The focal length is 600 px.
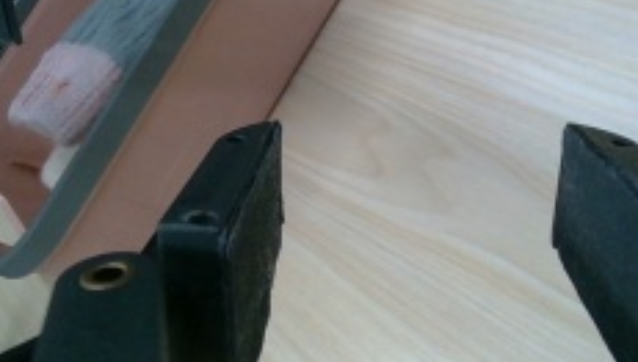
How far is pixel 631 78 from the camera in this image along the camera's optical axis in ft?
0.717

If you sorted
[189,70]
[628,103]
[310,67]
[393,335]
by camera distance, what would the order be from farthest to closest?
[310,67], [189,70], [393,335], [628,103]

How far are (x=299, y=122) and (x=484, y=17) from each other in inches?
4.43

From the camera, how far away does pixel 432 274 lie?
24.6 cm

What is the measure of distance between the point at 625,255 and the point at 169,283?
58mm

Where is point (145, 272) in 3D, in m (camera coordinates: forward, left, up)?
(0.070, 0.019, -0.010)

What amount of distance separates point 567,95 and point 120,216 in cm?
21.2

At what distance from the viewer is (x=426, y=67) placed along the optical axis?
28.3cm

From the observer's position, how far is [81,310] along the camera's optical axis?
0.065 m

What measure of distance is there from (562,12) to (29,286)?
0.391 metres

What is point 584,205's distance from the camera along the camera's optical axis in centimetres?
8.9

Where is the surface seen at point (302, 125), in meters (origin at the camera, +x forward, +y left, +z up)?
(0.323, 0.008, 0.030)

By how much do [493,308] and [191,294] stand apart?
176 mm

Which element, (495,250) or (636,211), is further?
(495,250)

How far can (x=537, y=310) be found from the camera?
0.703ft

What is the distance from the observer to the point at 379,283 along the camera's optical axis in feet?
0.854

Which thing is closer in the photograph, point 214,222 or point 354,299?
point 214,222

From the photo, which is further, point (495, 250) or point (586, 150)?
point (495, 250)

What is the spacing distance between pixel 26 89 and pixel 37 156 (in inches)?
3.93

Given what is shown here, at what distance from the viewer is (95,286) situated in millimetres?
69

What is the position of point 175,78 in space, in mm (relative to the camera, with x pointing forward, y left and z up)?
(285, 67, 49)

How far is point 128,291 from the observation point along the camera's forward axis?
0.221ft

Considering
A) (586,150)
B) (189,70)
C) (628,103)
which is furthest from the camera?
(189,70)
